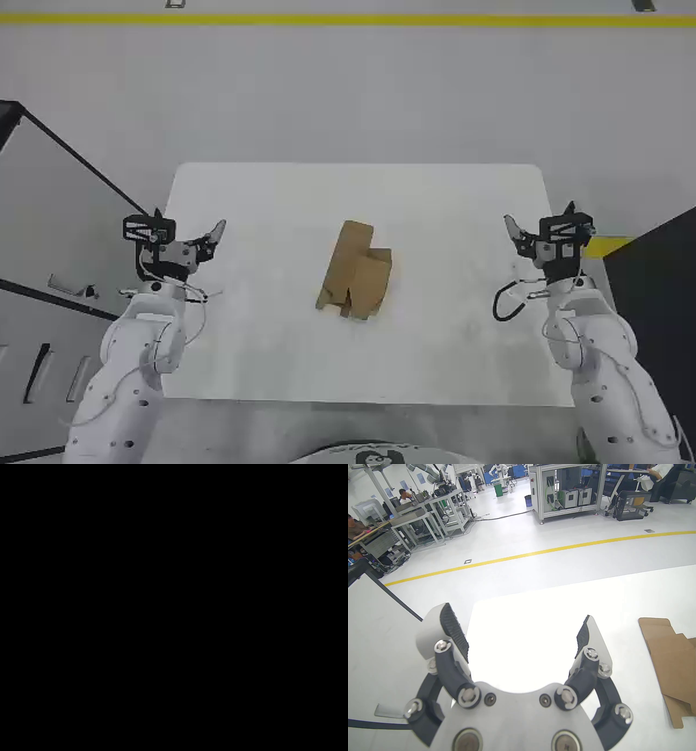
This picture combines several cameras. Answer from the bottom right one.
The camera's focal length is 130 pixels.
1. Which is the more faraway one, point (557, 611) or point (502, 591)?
point (502, 591)
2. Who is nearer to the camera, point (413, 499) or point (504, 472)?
point (413, 499)
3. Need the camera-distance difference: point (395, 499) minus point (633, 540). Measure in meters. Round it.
1.1
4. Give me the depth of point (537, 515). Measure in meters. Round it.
3.0
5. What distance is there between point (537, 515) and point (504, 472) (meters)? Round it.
4.9
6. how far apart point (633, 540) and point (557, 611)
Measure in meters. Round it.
2.2
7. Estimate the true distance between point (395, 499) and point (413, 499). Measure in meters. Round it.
0.6
